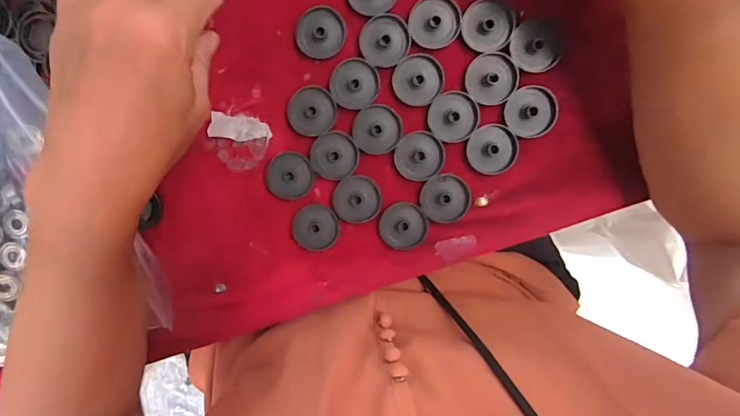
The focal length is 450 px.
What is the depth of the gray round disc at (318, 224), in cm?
31.9
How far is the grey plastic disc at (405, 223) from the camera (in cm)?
31.3
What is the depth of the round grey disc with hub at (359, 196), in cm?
31.4
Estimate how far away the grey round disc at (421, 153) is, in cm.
30.4
